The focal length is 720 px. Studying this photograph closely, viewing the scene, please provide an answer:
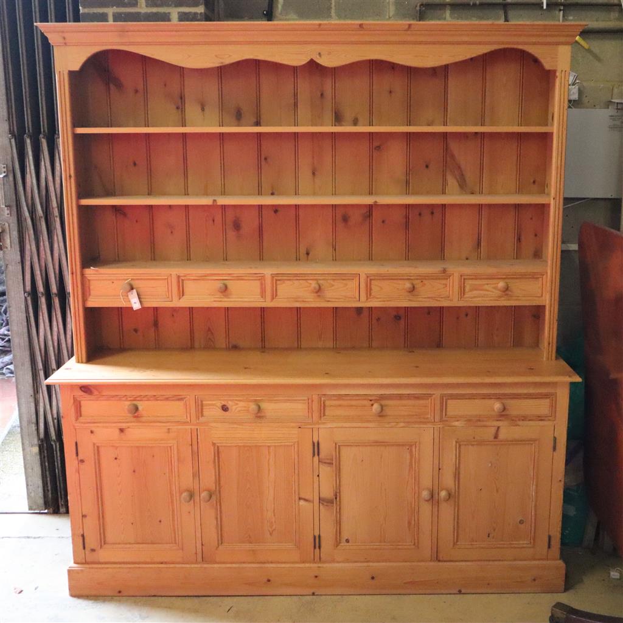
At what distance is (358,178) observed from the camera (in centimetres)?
281

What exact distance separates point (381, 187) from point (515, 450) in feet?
3.65

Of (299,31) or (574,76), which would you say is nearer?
(299,31)

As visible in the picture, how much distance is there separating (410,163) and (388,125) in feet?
0.56

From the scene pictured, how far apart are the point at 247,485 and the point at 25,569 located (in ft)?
3.25

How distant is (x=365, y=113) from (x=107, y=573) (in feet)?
6.50

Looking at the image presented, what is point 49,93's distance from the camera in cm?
294

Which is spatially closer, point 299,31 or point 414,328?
point 299,31

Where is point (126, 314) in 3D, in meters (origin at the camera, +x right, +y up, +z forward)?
(-0.75, -0.01, 2.90)

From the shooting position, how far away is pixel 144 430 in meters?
2.56

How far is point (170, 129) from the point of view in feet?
8.45

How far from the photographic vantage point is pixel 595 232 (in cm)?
260

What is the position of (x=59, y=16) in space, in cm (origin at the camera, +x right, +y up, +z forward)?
(-101, 118, 288)

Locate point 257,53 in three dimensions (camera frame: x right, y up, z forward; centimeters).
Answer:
(-19, 90, 250)

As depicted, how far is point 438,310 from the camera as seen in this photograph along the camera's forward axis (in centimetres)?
288

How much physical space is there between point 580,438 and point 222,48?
2116 millimetres

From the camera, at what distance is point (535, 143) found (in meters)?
2.77

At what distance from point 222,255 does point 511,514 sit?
1.47 metres

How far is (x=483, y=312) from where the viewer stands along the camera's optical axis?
2.88 m

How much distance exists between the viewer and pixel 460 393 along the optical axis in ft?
8.29
